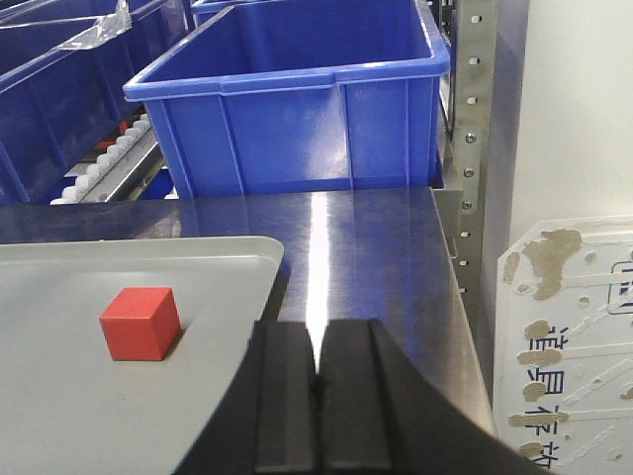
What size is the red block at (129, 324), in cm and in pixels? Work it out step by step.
True size ≈ 5.1 cm
Edge pixels: (101, 324), (179, 324)
Size in pixels = 179 - 101 = 78 px
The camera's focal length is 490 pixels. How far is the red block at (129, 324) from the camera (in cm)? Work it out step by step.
Distance = focal length * true size / size in pixels = 490 * 5.1 / 78 = 32.0 cm
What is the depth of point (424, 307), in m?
0.361
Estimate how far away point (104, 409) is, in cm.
29.6
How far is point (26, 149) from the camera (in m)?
0.683
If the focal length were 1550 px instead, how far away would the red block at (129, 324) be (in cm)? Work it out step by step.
Distance = focal length * true size / size in pixels = 1550 * 5.1 / 78 = 101.3 cm
